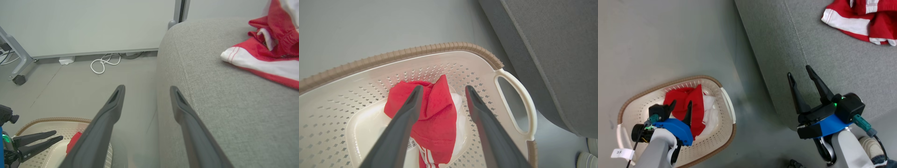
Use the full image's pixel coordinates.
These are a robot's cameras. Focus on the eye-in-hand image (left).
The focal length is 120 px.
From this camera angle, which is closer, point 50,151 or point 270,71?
point 270,71

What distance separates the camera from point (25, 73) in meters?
0.74

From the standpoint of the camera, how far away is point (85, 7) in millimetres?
543

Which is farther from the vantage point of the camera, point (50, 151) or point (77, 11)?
point (77, 11)

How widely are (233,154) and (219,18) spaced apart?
339mm

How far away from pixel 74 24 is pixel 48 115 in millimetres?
481

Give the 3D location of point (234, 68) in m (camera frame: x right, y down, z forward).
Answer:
(0.129, -0.023, 0.166)

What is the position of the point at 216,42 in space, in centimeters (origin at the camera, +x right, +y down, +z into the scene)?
(13.3, -8.0, 21.8)

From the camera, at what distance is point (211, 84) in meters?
0.16

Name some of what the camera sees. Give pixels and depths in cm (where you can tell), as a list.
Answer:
- wheeled metal frame leg (17, 69)
- grey seat (234, 105): 13.4 cm
- basket (58, 121): 35.4 cm

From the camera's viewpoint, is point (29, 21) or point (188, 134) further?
point (29, 21)

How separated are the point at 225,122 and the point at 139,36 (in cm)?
64.6

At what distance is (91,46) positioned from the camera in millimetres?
706

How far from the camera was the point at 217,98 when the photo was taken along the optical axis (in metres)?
0.15

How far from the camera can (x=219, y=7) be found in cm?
55.6

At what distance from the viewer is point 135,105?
551 millimetres

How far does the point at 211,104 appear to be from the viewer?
0.14 metres

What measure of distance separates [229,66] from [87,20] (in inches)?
26.81
